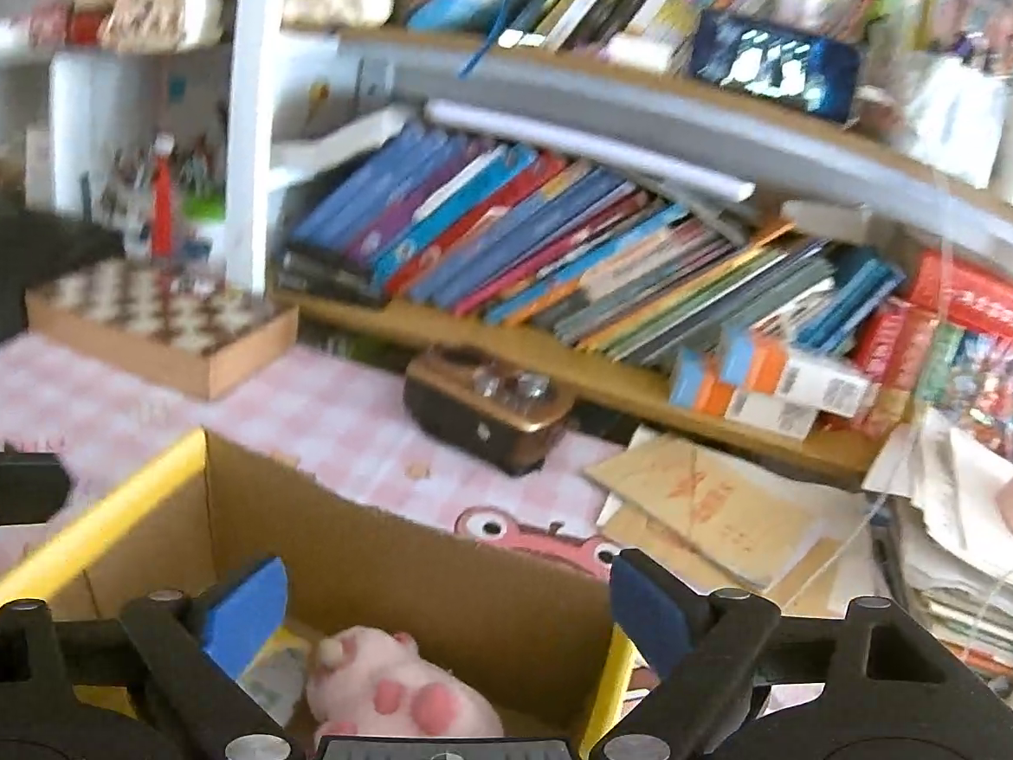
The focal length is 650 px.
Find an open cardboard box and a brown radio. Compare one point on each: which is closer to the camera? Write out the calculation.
Open cardboard box: pixel (359, 551), depth ≈ 30.7 cm
Brown radio: pixel (489, 405), depth ≈ 50.8 cm
Depths: 30.7 < 50.8
Closer: open cardboard box
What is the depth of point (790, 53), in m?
0.41
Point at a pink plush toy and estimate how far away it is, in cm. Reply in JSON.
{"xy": [401, 697], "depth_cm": 25.3}
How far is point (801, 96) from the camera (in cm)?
42.0
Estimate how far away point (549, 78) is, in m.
0.58
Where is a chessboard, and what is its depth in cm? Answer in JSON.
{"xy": [159, 318], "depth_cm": 57.4}
